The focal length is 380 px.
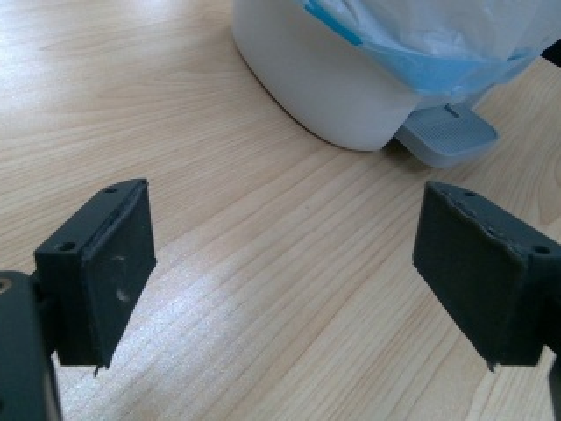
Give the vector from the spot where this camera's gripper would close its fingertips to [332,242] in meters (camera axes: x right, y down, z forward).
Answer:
(0.023, 0.015, 0.089)

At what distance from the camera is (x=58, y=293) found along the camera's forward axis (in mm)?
69

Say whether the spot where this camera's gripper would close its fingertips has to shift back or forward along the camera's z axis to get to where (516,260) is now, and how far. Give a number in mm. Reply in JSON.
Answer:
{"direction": "back", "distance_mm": 35}

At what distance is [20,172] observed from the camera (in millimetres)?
173

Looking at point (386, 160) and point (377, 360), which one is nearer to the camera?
point (377, 360)

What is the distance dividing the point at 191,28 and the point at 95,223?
0.26 metres

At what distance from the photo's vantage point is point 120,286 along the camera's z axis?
3.26 inches

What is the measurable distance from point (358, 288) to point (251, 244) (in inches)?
2.23

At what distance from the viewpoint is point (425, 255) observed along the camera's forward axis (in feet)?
0.36

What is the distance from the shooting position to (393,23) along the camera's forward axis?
0.576ft

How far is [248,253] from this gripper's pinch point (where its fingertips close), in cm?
7.6

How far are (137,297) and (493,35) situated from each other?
18.9 centimetres

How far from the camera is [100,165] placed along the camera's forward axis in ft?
0.62

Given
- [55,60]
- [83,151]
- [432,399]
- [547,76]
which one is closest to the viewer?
[432,399]

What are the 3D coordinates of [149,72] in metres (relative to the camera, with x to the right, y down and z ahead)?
(-0.085, -0.090, 0.243)

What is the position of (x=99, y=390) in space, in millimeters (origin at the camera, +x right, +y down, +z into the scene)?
(-65, 64, 132)

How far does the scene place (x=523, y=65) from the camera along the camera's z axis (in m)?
0.23

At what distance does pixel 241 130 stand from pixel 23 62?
135mm

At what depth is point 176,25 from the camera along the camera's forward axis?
0.28m

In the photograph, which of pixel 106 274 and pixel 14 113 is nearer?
pixel 106 274

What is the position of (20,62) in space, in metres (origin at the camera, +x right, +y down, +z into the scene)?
(-0.154, -0.088, 0.216)

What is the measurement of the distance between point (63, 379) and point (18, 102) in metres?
0.15

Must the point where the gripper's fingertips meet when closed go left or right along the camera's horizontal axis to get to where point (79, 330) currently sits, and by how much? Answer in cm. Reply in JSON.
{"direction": "left", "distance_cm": 4.3}

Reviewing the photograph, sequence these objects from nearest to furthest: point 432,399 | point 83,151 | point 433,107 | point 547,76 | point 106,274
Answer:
point 106,274, point 432,399, point 83,151, point 433,107, point 547,76

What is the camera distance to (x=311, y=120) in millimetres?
243

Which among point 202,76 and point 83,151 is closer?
point 83,151

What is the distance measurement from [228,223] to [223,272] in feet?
0.09
